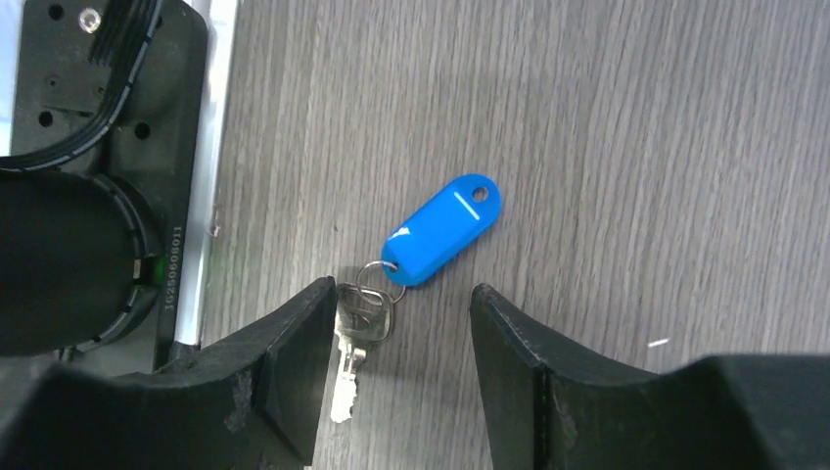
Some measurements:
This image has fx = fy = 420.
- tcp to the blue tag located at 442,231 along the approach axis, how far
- 0.5 inches.
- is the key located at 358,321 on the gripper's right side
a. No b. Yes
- a. No
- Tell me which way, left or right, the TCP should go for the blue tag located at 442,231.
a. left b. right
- b. right
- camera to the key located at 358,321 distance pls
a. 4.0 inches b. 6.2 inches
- b. 6.2 inches
